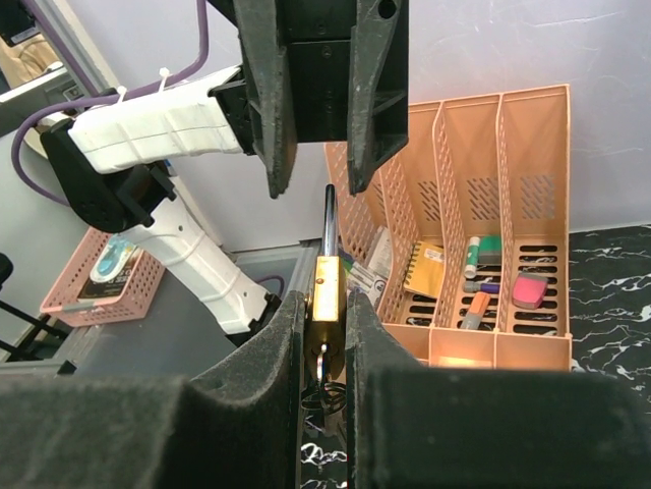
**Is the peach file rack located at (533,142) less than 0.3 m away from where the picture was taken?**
Nope.

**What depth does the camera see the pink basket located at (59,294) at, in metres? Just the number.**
0.953

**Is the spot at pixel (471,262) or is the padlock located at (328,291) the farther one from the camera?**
spot at pixel (471,262)

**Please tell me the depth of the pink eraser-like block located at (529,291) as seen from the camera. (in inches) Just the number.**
24.6

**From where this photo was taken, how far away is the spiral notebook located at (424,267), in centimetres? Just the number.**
71.3

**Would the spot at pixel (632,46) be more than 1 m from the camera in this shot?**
Nope.

